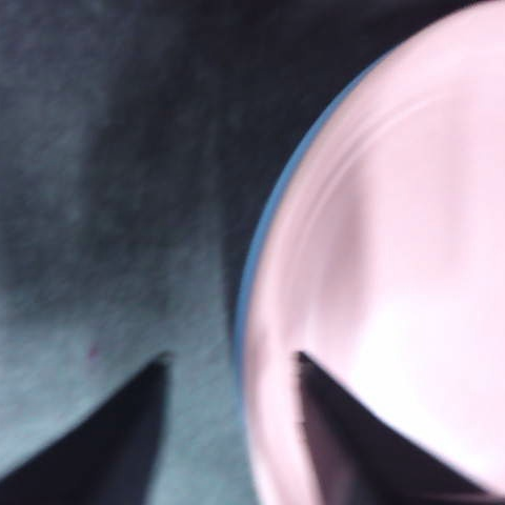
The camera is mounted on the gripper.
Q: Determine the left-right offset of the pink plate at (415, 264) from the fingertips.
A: Something like 6.2 cm right.
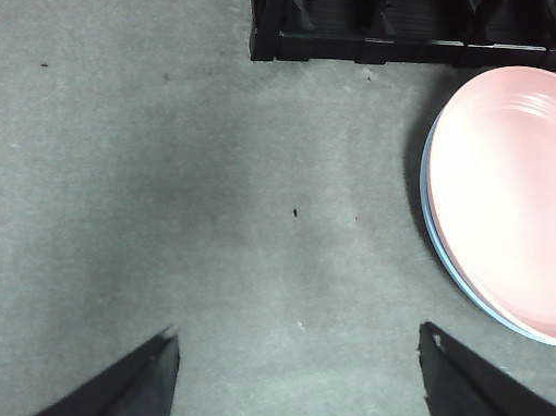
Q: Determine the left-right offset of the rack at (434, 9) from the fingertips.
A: Something like 10.4 cm right.
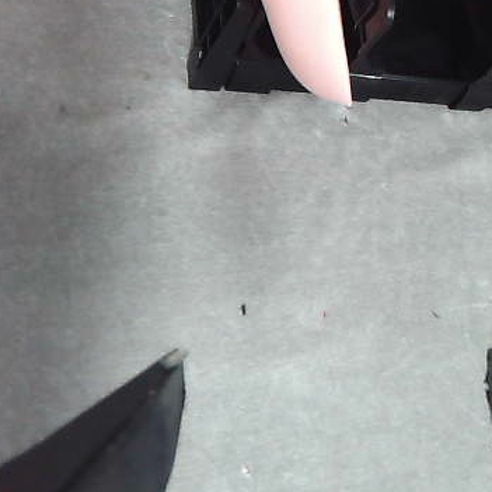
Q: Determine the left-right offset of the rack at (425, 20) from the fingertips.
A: Something like 5.2 cm right.
